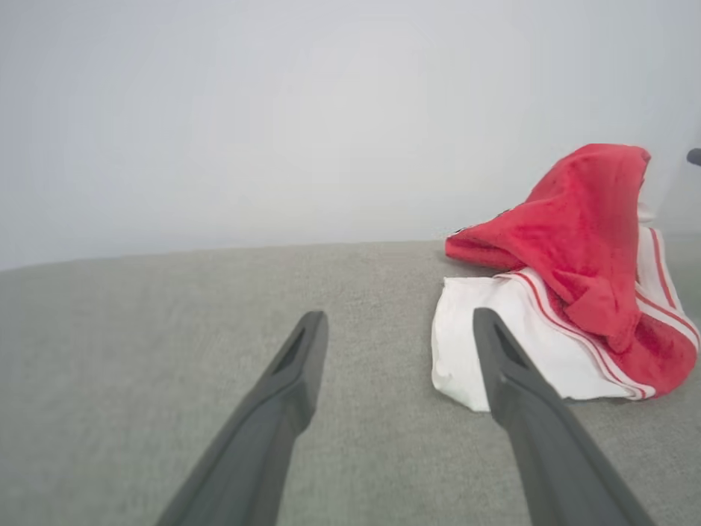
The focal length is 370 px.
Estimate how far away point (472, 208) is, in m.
0.577
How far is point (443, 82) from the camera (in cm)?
46.8
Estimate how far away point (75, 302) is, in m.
0.282
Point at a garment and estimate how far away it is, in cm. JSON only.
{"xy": [584, 301], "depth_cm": 25.4}
